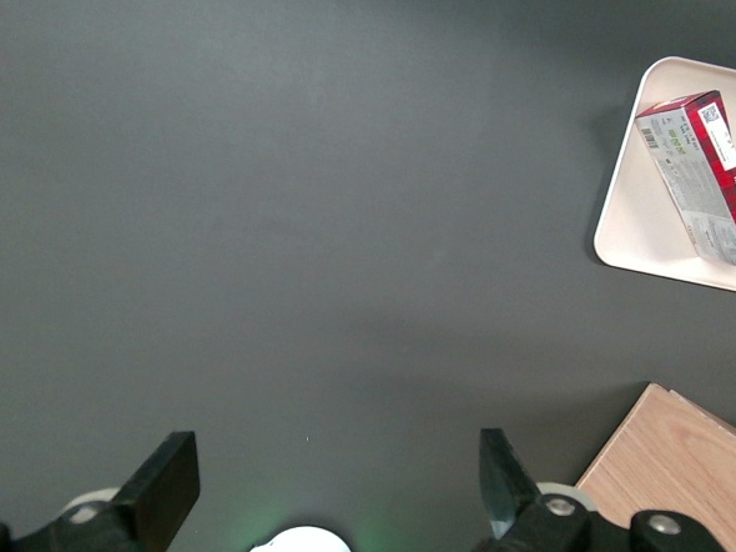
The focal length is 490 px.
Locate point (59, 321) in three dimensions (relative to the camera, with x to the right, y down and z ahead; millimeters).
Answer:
(-433, 64, 676)

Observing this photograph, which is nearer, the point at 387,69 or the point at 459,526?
the point at 387,69

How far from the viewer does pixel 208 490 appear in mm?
731

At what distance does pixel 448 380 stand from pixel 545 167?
31.7cm

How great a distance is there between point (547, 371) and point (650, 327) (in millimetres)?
154

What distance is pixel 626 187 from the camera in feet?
2.06

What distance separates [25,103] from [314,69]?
14.58 inches

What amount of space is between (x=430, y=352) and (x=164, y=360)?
379 millimetres

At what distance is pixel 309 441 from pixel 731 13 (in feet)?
2.56

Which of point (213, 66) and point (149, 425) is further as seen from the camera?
point (149, 425)

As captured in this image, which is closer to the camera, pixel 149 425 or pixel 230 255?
pixel 230 255

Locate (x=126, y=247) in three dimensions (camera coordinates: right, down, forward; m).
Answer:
(-0.326, -0.038, 0.652)

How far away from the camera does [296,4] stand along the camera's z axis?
0.59 metres

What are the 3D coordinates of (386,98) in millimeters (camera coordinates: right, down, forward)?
(23, -224, 608)

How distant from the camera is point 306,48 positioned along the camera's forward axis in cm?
59.6

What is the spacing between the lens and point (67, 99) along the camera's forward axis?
61.1 cm

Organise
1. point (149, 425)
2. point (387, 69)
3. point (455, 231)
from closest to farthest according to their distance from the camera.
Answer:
point (387, 69), point (455, 231), point (149, 425)

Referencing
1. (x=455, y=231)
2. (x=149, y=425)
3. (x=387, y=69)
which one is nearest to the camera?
(x=387, y=69)

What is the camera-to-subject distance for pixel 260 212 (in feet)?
2.10

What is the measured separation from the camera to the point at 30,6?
589 mm

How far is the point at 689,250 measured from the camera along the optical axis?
64.6cm

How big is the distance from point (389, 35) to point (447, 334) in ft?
1.29

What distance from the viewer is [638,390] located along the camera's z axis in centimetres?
69.0
